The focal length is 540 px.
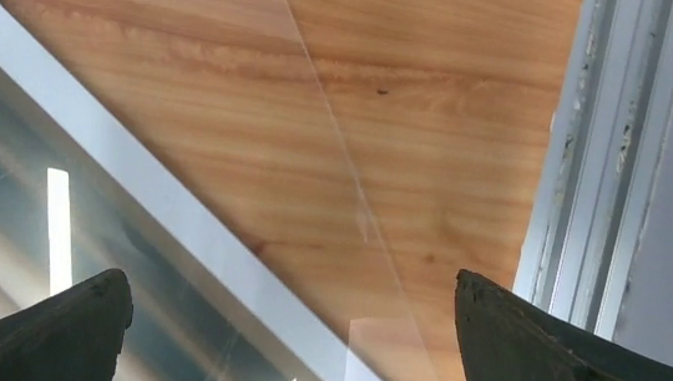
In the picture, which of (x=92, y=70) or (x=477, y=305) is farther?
(x=92, y=70)

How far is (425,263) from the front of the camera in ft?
0.687

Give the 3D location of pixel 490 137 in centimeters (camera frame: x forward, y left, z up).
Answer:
(20.6, -5.7, 2.0)

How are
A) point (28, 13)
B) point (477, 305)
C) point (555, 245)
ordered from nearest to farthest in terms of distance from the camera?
point (477, 305)
point (28, 13)
point (555, 245)

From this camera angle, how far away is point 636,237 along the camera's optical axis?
0.801 feet

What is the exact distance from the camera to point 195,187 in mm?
203

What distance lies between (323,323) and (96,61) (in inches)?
5.19

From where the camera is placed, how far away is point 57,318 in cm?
10.4

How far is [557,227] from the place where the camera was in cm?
22.9

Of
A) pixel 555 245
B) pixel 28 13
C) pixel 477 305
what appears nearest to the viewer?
pixel 477 305

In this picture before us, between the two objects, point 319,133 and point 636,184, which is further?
point 636,184

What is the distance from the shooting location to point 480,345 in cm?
12.1

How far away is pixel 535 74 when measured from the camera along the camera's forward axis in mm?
205

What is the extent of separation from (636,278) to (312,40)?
177mm

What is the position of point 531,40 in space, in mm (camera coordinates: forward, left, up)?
(204, -71, 55)

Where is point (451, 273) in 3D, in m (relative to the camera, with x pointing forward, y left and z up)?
(0.210, -0.045, -0.033)

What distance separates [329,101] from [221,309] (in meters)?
0.090

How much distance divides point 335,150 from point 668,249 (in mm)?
152

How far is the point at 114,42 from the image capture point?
0.197 meters

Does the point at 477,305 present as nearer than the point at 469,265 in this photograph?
Yes

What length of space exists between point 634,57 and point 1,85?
25.2cm

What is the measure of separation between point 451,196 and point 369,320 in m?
0.058

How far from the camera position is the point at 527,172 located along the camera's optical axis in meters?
0.209
